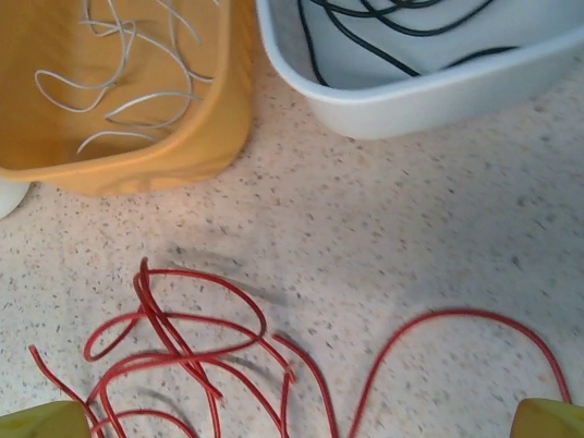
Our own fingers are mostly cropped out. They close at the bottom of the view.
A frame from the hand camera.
Q: Are the gripper fingertips closer than 20 inches to the orange tray seen at <140, 163>? Answer yes or no.
A: yes
